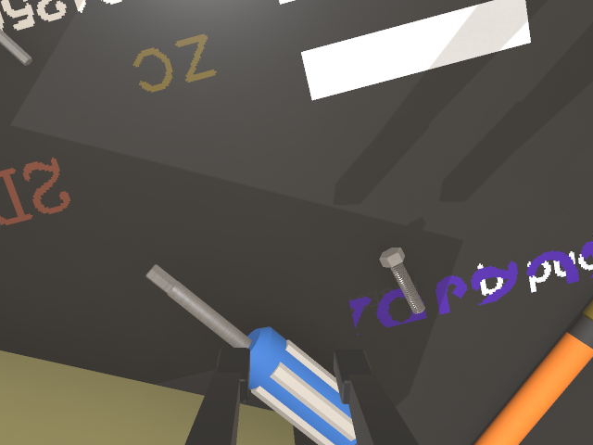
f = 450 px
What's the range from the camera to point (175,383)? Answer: 18 cm
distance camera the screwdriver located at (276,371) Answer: 16 cm
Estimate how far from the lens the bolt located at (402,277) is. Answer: 17 cm
